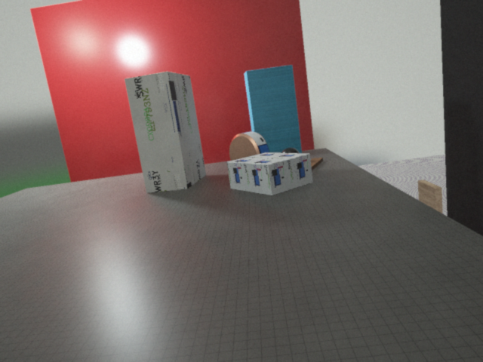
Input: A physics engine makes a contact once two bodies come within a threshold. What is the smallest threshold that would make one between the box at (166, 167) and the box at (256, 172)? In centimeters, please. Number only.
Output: 9.6
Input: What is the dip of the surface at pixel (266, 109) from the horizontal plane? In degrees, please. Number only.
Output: 90
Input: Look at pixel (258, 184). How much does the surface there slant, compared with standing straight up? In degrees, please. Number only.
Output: 0
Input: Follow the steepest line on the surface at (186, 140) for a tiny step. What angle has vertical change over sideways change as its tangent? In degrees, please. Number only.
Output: 90
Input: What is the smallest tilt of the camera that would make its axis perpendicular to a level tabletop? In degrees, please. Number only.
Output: 79
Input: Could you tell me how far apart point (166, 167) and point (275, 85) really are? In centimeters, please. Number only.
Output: 35.4
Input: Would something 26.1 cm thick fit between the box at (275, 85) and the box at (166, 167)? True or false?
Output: false
